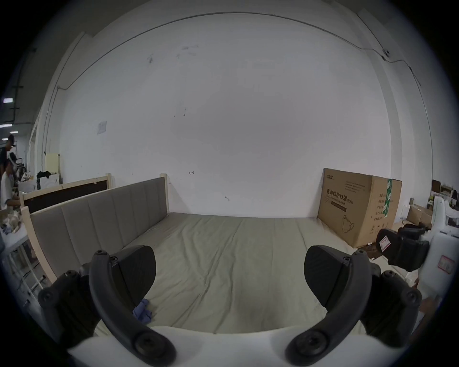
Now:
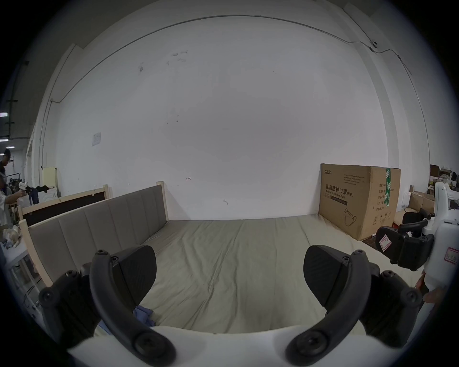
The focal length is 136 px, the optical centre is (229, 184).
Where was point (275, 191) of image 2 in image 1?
[277, 191]
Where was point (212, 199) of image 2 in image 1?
[214, 194]
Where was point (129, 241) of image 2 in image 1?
[130, 231]
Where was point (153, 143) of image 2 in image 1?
[159, 135]
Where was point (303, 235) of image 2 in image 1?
[301, 237]
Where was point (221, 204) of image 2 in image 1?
[222, 200]
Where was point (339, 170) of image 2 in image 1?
[341, 176]
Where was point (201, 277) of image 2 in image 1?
[198, 271]
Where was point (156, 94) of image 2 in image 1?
[165, 86]
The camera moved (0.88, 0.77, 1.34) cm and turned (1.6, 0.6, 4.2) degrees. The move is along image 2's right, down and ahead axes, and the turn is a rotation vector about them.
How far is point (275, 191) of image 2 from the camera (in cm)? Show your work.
Same point in image 1: (277, 191)
Lens distortion: small
With the camera's turn undone = (277, 191) rotated by (-1.6, -0.6, -4.2) degrees = (276, 191)
Disparity in x = 276 − 275 = 1 px, too small to triangulate
Estimated depth ≈ 116.4 cm
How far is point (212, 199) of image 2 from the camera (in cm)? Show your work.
Same point in image 1: (214, 194)
Lens distortion: small
With the camera's turn undone = (214, 194) rotated by (-1.6, -0.6, -4.2) degrees = (213, 199)
Disparity in x = 213 − 212 = 1 px, too small to triangulate
Estimated depth ≈ 119.6 cm
